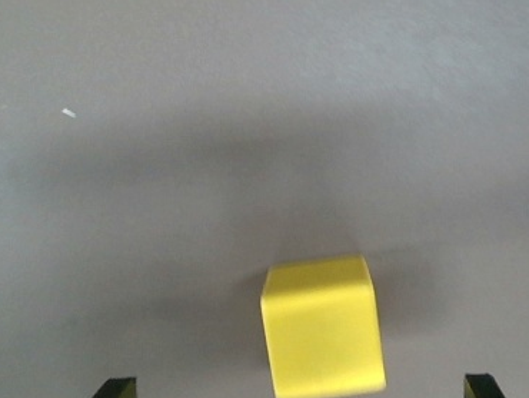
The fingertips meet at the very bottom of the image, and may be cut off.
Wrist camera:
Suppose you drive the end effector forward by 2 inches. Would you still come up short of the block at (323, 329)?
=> yes
